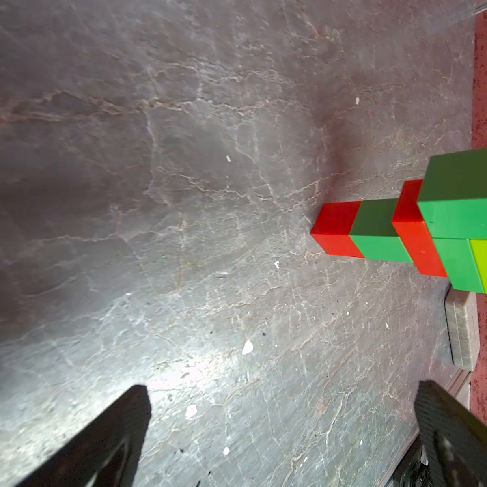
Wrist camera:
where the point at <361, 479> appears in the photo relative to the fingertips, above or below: Below.
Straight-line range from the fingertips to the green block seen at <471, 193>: 12.1 centimetres.
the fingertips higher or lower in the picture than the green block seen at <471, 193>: Lower.
